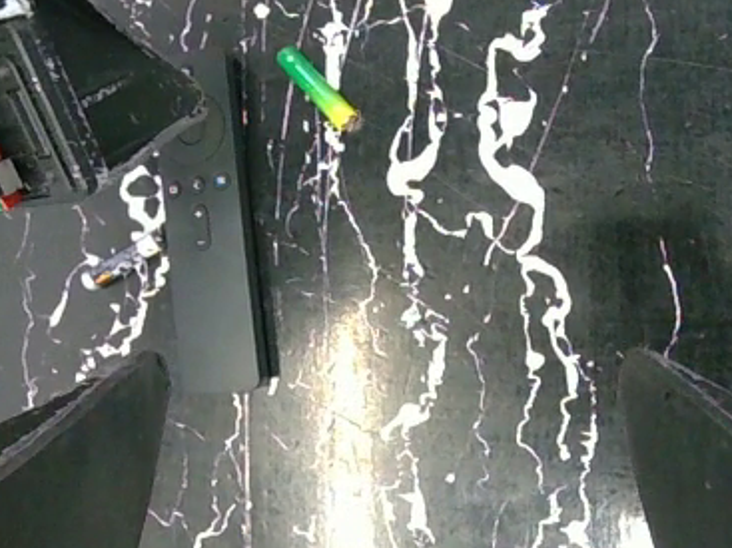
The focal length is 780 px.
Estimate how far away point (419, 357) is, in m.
0.325
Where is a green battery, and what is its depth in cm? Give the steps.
Position in the image: (342, 116)
Edge pixels: (282, 53), (354, 128)
Apparent size = sqrt((354 - 282)^2 + (128 - 53)^2) = 104 px
Physical size: about 4.5 cm
Distance from the camera = focal length * physical size / apparent size = 780 * 4.5 / 104 = 33.8 cm
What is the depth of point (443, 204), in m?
0.323
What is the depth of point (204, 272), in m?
0.339
